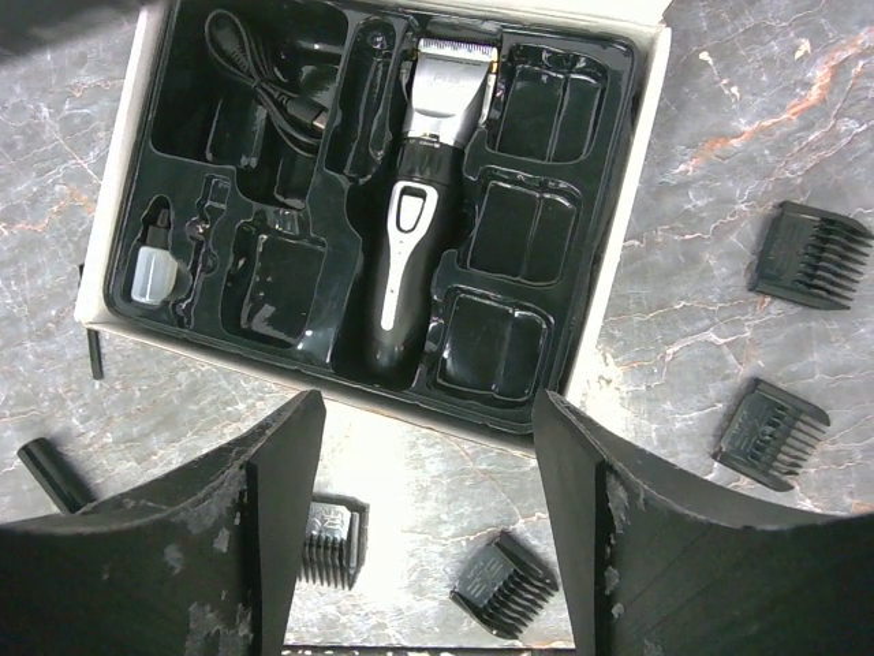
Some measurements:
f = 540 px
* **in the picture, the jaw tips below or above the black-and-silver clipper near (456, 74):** below
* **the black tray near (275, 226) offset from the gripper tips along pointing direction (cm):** 14.7
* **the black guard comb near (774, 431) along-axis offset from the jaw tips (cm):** 5.6
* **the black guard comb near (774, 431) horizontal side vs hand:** right
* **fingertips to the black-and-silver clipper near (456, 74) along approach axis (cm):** 19.8
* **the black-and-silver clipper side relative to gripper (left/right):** right
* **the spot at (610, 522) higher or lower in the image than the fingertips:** lower
